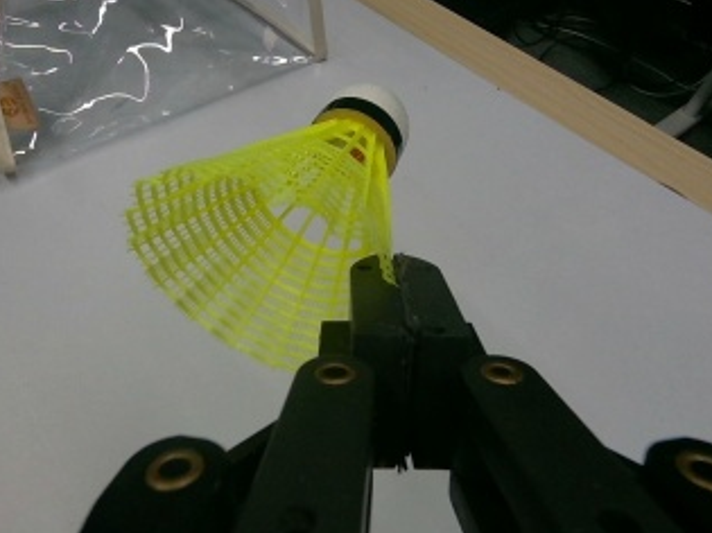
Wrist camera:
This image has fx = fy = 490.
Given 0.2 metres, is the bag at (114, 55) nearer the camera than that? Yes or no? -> no
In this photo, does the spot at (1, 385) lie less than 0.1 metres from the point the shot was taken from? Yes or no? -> no
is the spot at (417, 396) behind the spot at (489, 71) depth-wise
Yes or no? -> no
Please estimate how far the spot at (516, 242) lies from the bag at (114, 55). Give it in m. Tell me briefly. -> roughly 0.333 metres
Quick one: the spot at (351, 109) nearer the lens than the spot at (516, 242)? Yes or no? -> yes
